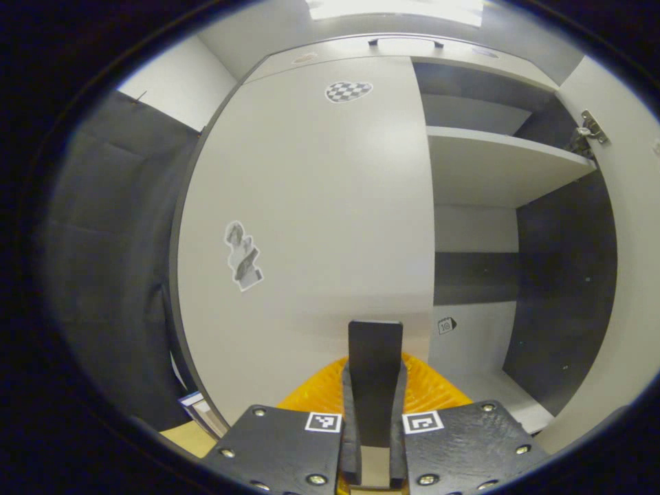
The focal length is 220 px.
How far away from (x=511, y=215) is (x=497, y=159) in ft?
0.854

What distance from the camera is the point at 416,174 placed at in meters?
0.152

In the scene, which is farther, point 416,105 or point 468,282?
point 468,282

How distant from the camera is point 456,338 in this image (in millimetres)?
381

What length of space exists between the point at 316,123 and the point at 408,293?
0.191 metres

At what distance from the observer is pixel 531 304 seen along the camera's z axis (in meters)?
0.285

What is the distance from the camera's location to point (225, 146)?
0.208 metres

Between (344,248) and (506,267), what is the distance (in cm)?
41.9

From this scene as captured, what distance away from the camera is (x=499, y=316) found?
35.8cm

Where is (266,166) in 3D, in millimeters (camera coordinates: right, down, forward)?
(-63, -85, 188)

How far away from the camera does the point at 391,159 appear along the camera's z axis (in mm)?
159

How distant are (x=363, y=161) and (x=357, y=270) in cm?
9.8

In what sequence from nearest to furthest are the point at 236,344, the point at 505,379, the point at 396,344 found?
1. the point at 396,344
2. the point at 236,344
3. the point at 505,379

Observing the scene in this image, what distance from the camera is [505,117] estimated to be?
0.784ft

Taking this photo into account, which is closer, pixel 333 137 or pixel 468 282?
pixel 333 137

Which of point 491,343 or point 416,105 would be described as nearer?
point 416,105

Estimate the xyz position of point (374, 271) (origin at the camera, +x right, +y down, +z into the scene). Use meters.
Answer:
(0.032, 0.020, 0.155)

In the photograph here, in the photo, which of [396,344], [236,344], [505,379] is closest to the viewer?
[396,344]

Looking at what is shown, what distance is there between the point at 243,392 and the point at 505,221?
1.903 ft

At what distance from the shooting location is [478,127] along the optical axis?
0.298m

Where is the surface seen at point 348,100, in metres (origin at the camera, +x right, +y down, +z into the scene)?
(0.009, -0.169, 0.176)

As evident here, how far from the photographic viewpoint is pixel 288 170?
18.2 centimetres

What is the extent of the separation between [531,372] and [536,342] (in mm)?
83
